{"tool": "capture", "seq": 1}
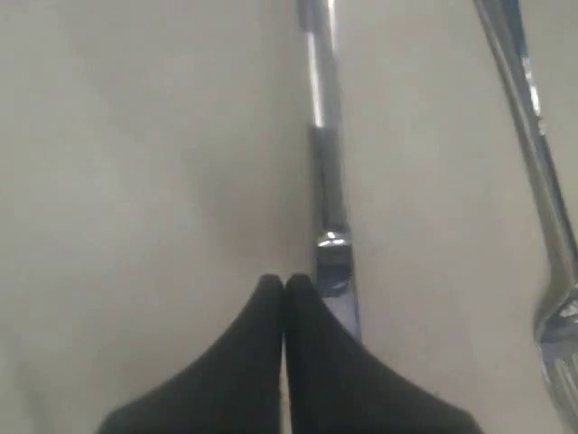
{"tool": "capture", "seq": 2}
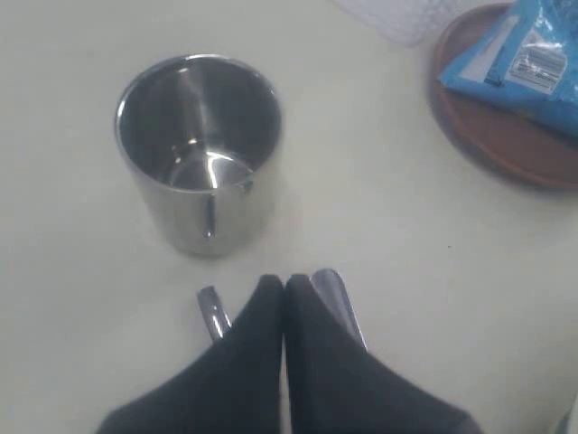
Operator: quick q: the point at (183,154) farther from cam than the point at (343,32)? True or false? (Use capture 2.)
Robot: false
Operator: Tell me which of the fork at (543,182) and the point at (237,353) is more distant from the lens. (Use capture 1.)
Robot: the fork at (543,182)
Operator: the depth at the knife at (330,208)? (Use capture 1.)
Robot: 0.142 m
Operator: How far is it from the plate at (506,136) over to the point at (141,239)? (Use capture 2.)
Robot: 0.228 m
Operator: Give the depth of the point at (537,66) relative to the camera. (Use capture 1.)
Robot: 0.144 m
